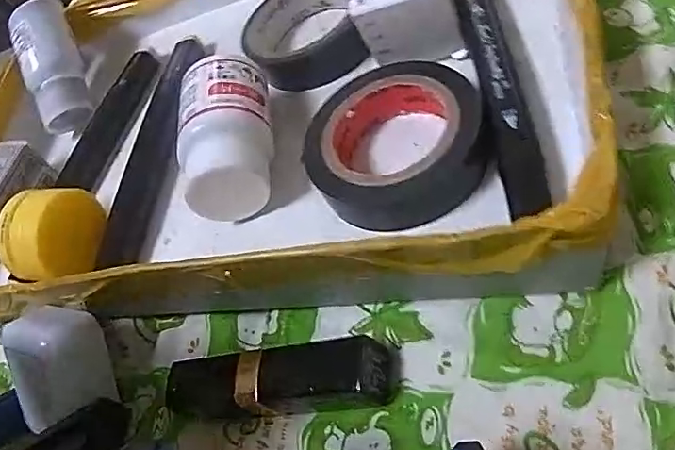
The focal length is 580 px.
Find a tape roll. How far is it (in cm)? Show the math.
Position in the image: (401, 200)
Edges: (309, 176), (483, 118)
Apparent span = √((483 - 309)² + (176 - 118)²) = 183 px
Real span ≈ 5.8 cm
Depth = focal length · real span / apparent span = 580 · 5.8 / 183 = 18.4 cm
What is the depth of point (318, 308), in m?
0.180
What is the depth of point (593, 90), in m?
0.131
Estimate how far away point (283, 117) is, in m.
0.227
